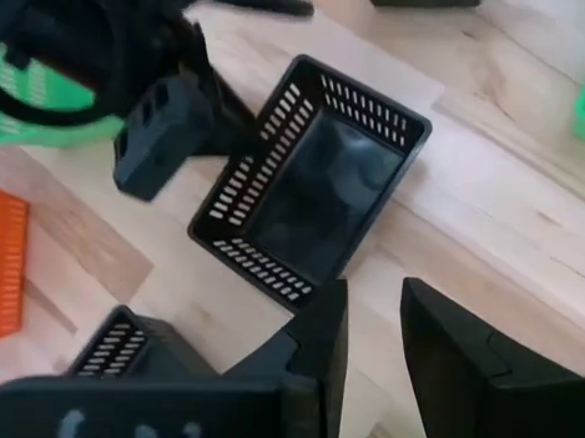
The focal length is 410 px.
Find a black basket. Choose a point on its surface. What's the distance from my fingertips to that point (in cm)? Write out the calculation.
Where the fingertips would meet: at (376, 297), depth ~ 10.9 cm
Black basket: at (296, 201), depth ~ 33.6 cm
Ahead = object depth - fingertip depth = 33.6 - 10.9 = 22.7 cm
Right of the fingertips ~ -4.4 cm
Down from the fingertips ~ -4.1 cm
Total distance = sqrt(ahead**2 + right**2 + down**2) = sqrt(22.7**2 + (-4.4)**2 + (-4.1)**2) = 23.5 cm
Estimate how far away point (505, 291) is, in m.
0.295
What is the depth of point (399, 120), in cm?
28.1
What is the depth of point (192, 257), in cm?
35.1
